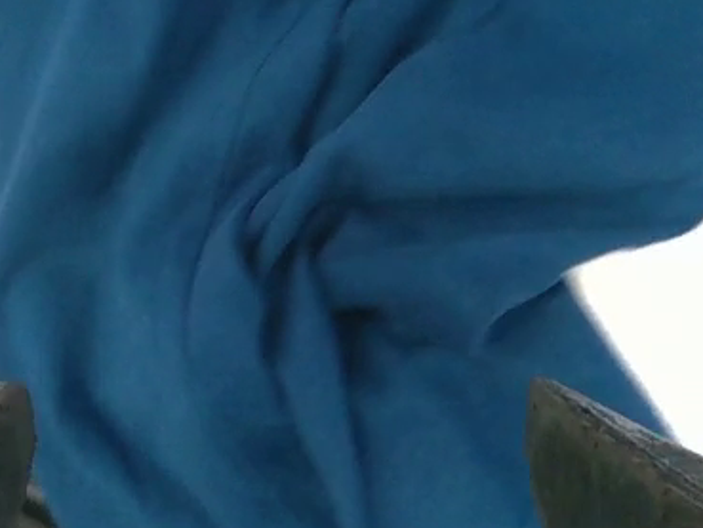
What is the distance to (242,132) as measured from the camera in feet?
0.699

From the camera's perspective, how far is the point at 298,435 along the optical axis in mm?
226

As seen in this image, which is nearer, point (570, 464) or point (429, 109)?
point (570, 464)

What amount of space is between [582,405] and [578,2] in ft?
0.331

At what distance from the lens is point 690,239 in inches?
8.16

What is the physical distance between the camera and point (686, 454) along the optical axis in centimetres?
10.9

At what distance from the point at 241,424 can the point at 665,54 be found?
0.457 ft

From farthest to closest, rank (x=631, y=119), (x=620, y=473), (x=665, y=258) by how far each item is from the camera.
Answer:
1. (x=665, y=258)
2. (x=631, y=119)
3. (x=620, y=473)

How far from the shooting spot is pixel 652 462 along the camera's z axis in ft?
0.338

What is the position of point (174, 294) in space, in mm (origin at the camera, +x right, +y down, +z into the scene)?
(-48, 8, 220)

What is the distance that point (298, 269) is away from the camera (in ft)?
0.699

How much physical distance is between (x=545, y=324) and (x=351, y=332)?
0.165 ft

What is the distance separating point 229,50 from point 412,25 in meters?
0.046

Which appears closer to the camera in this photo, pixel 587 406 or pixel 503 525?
pixel 587 406

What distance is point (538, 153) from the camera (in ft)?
0.628

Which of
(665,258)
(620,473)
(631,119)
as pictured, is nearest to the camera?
(620,473)

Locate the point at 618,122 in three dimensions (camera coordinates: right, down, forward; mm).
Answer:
(59, -31, 188)

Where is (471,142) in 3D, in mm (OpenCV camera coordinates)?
(27, -28, 193)

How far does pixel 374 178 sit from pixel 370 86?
23 millimetres

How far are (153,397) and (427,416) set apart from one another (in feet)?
0.250

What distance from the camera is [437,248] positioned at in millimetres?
206

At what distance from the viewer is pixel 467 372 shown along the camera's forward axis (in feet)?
0.729

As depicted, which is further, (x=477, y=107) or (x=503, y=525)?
(x=503, y=525)
